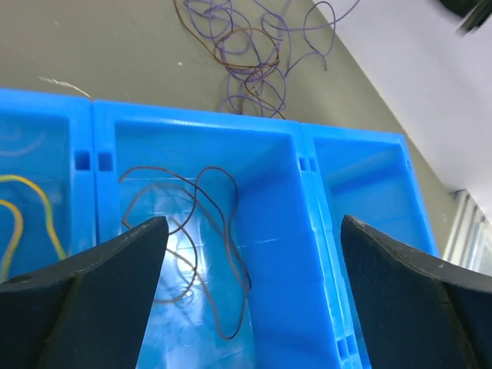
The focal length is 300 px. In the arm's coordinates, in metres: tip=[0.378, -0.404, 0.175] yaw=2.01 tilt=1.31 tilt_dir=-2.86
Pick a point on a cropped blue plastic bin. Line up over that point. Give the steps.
Cropped blue plastic bin: pixel (44, 128)
Spot straight below the gripper: (168, 261)
Offset right in the image ≈ -0.102 m
Offset up in the image ≈ 0.051 m
Image right, in the arm's axes = (cos(yaw), sin(yaw)) = (cos(2.01), sin(2.01)) = (-0.425, 0.905)
Image up, in the arm's axes = (-sin(yaw), cos(yaw)) = (-0.905, -0.425)
Move = offset right * image right + offset up * image up = -0.102 * (-0.425, 0.905) + 0.051 * (-0.905, -0.425) = (-0.003, -0.114) m
Goal = tip + move = (0.378, -0.404) + (-0.003, -0.114) = (0.375, -0.518) m
Distance to move = sqrt((-0.003)^2 + (-0.114)^2) = 0.114 m
Lined up before moving (within 0.02 m)? 0.114 >= 0.02, so no
